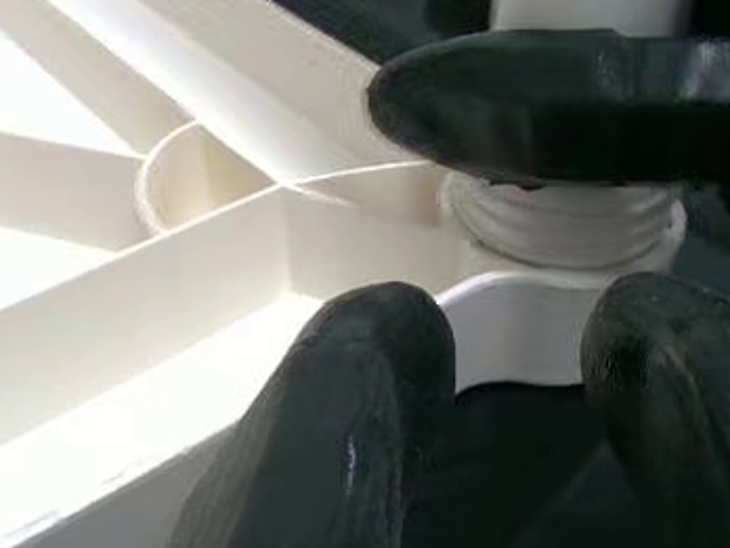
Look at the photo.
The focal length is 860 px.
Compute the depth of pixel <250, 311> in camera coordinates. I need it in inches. About 7.0 in
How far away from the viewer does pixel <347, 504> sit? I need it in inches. About 2.4 in
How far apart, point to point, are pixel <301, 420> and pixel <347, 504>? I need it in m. About 0.009 m
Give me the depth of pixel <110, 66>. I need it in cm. About 23.6 cm
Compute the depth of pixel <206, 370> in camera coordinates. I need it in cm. About 16.9 cm
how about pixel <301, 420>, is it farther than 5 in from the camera No
